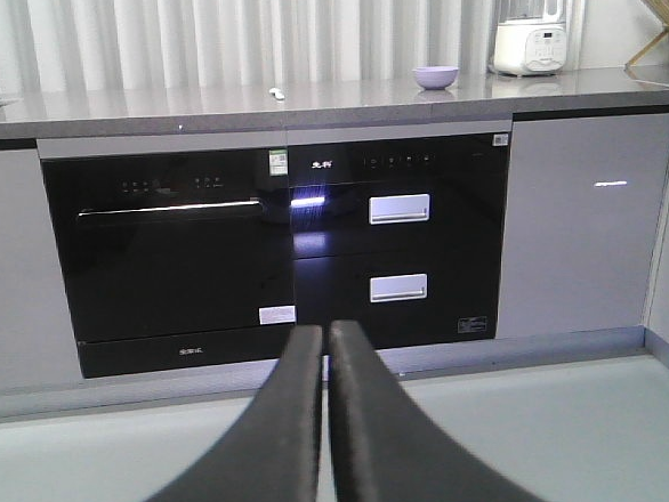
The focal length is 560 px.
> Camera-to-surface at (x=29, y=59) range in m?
I'd estimate 1.83 m.
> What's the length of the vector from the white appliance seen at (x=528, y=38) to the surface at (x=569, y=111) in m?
It's about 0.45 m.
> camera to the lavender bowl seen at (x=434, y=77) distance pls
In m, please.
Somewhere near 1.58 m.
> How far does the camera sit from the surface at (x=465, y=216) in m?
The camera is 1.54 m from the surface at (x=465, y=216).
